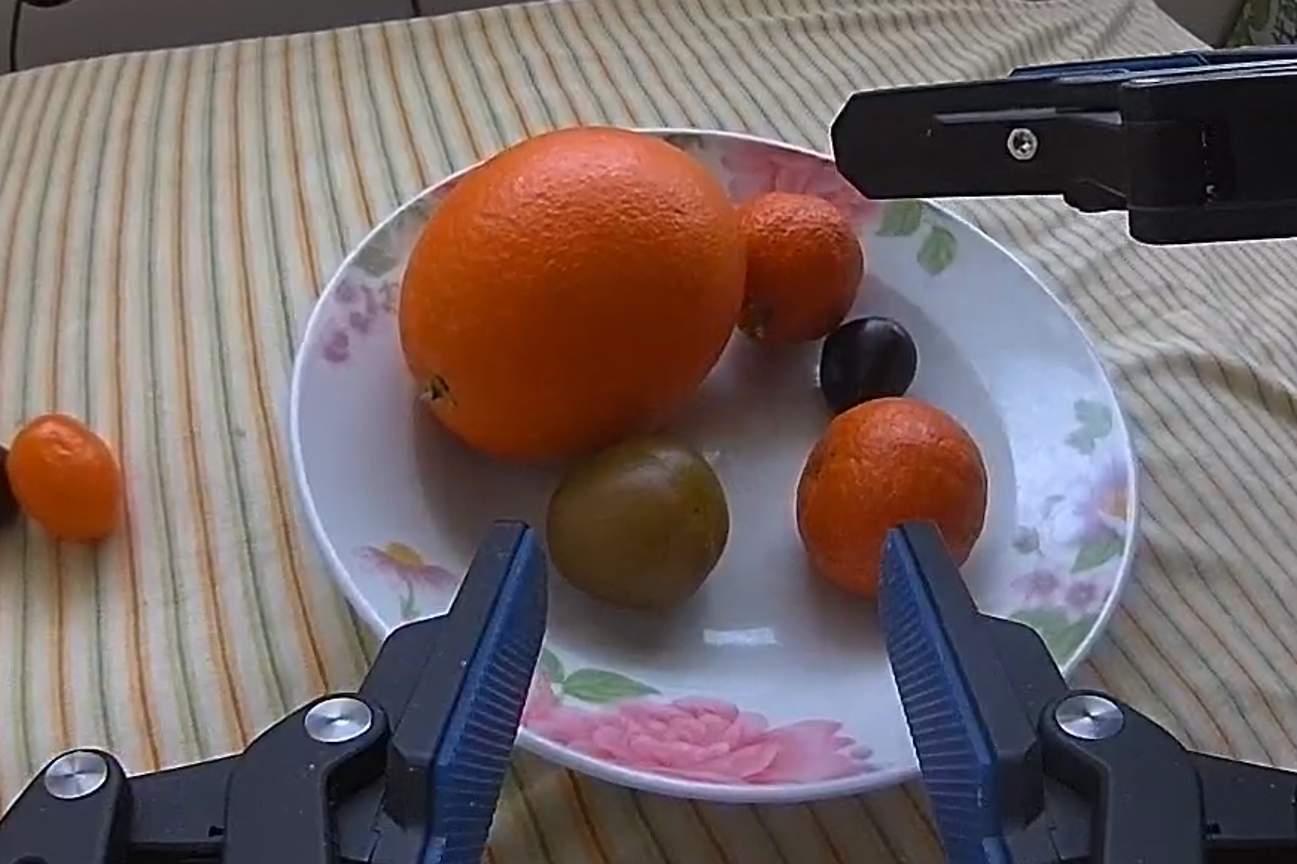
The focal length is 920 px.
[INFO] required jaw opening for the kiwi seen at (636, 517): 33 mm
